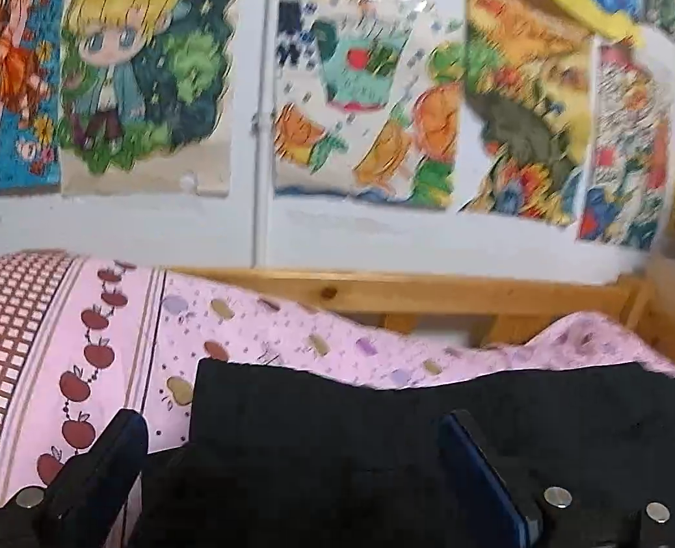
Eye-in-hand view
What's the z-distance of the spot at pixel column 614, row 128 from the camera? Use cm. About 56.5 cm.
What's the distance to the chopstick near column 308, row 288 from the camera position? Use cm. I can't answer that: there isn't a chopstick in the photo.
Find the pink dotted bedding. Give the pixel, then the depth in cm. column 300, row 335, 32.5 cm
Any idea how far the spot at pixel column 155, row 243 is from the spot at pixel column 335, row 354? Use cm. Roughly 34.6 cm in a straight line.
